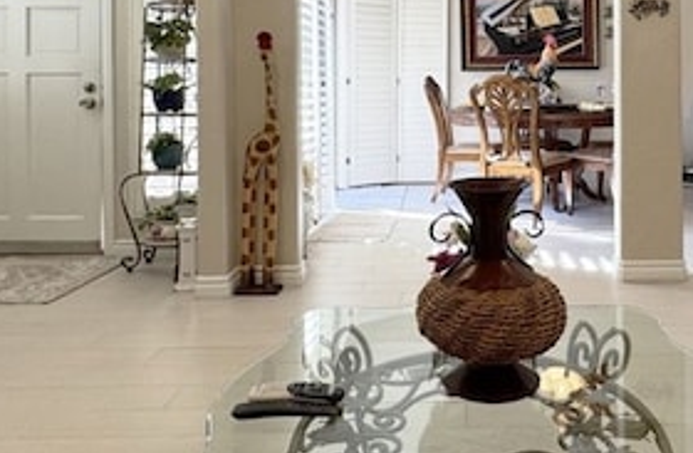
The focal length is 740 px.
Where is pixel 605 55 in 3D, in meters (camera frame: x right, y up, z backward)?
(2.39, 1.57, -6.42)

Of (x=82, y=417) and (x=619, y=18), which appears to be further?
(x=619, y=18)

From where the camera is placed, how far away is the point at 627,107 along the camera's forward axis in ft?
11.1

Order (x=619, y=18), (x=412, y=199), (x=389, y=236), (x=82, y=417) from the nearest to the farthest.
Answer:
(x=82, y=417) < (x=619, y=18) < (x=389, y=236) < (x=412, y=199)

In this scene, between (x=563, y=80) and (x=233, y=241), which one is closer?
(x=233, y=241)

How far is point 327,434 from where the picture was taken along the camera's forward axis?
1.48 m

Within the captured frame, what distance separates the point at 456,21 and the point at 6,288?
4.32 meters

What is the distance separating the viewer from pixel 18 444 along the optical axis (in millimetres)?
2282

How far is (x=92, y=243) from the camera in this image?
4.54 metres

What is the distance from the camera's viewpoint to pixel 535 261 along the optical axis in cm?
391

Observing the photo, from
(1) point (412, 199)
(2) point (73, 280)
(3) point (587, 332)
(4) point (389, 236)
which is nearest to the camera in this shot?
(3) point (587, 332)

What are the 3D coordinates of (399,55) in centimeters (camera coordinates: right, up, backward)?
(50, 157, -665)

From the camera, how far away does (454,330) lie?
4.81 ft

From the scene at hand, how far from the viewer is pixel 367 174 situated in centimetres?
674

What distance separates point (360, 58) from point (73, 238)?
9.72 feet

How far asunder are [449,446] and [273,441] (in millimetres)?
318

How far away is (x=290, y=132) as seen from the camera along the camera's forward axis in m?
3.63

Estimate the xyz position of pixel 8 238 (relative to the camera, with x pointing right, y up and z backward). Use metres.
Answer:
(-1.87, -0.03, -4.60)

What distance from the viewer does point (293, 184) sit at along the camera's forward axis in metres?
3.68

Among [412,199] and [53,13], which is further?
[412,199]

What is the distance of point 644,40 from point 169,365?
8.16 feet

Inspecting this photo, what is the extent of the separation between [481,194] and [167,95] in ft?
9.45

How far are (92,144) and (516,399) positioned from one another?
11.4ft
